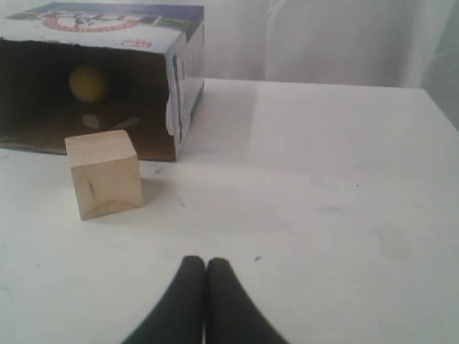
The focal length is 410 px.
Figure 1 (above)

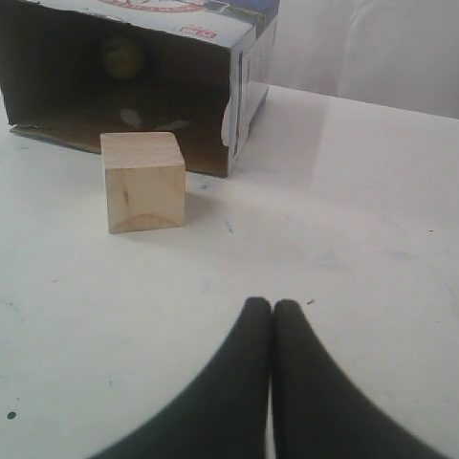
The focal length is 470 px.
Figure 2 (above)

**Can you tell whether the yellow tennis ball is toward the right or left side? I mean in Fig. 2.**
left

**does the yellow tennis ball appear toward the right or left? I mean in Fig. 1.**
left

